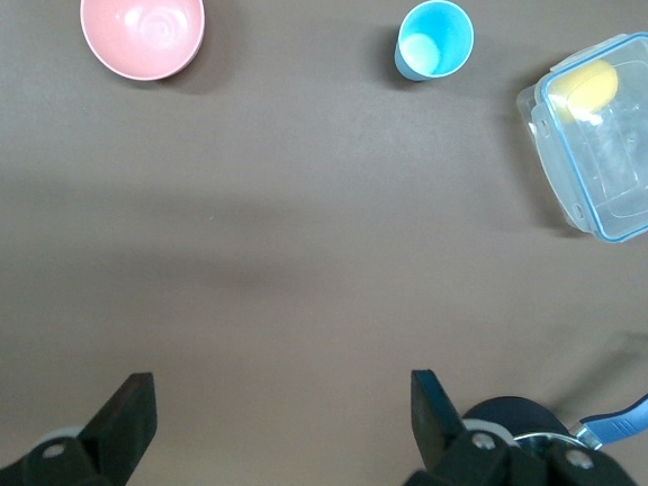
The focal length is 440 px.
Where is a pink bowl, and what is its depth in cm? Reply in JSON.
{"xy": [142, 2], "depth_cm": 50.2}
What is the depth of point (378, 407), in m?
0.589
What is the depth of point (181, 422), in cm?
59.4
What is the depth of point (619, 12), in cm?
51.3
